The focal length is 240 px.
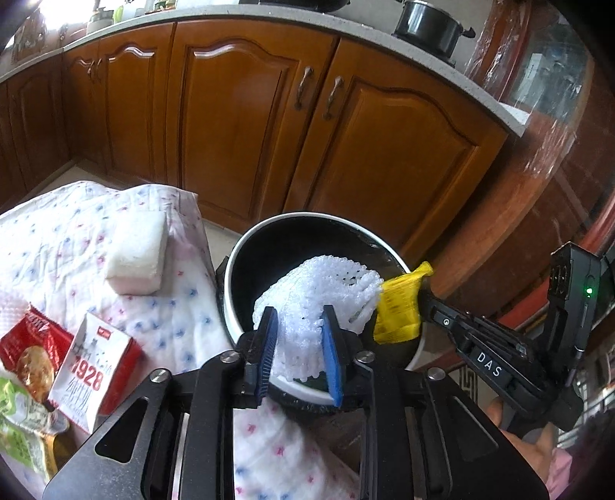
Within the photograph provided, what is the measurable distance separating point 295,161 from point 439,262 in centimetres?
51.9

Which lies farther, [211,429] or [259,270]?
[259,270]

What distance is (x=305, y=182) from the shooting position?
60.5 cm

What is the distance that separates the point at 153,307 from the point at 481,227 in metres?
0.685

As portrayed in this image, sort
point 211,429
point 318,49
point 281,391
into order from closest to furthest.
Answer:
point 211,429 < point 281,391 < point 318,49

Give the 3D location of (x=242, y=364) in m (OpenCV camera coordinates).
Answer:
(-0.019, 0.039, 0.074)

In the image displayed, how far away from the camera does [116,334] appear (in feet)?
0.391

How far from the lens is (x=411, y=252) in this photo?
2.116ft

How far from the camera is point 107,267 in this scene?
0.472 ft

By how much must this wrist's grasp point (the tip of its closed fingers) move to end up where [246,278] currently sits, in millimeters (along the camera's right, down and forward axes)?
(-45, -12, 83)

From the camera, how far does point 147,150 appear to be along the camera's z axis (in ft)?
2.179

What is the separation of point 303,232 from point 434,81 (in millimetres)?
434

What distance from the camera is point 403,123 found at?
424mm

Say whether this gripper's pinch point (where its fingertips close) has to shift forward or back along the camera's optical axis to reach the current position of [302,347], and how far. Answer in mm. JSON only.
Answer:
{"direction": "back", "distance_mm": 23}

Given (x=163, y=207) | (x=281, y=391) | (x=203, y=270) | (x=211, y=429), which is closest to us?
(x=211, y=429)

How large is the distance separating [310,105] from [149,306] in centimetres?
49.9

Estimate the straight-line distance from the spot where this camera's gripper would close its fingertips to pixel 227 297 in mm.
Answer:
60

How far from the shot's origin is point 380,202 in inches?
22.75

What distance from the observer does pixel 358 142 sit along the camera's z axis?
49.0 cm

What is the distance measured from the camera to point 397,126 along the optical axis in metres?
0.434

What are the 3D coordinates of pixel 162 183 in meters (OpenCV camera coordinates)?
(-0.495, -0.258, 0.753)

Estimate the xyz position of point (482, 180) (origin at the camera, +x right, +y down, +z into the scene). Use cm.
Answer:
(52.9, -20.5, 49.6)

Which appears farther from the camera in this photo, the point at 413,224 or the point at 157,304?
the point at 413,224

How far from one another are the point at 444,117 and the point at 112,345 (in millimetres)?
624

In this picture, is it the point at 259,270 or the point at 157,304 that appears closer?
the point at 157,304

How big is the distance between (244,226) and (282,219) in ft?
1.849

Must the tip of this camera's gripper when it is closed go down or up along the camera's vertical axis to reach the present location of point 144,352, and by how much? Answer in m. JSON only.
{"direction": "down", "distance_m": 0.040}
